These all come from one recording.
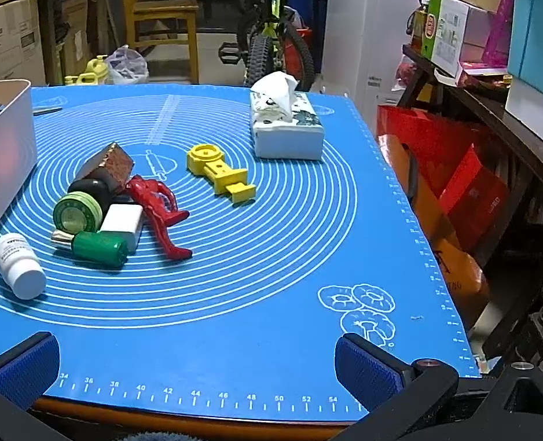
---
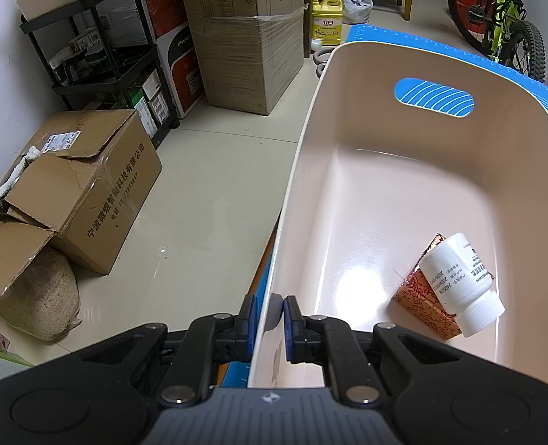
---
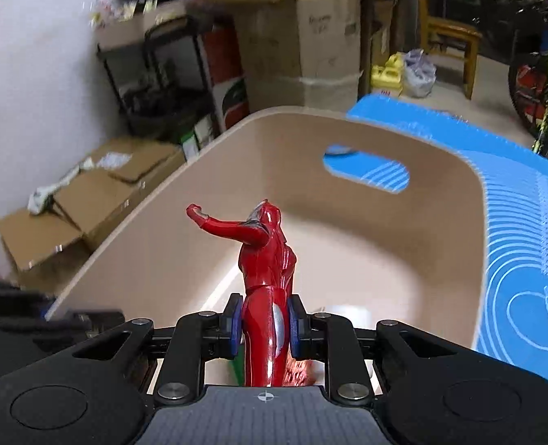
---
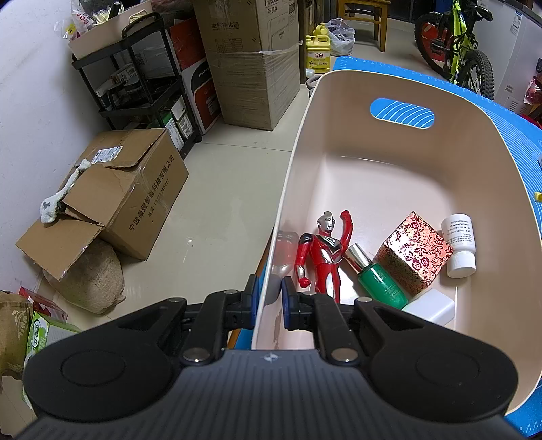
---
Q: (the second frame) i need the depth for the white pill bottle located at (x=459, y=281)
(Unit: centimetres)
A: It's roughly 16.4 cm from the lens.
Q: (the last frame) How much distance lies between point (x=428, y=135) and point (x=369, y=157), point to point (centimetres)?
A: I get 8.6 cm.
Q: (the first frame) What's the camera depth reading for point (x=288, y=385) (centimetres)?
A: Roughly 30.2 cm from the viewpoint.
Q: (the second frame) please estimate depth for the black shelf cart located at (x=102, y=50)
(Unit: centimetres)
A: Close to 69.7 cm.
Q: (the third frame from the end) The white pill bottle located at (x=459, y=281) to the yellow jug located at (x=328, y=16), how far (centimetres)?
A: 139.7 cm
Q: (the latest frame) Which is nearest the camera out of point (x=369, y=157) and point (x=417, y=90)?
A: Looks like point (x=417, y=90).
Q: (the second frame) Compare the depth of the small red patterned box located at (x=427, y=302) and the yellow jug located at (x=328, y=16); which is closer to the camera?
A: The nearer one is the small red patterned box.
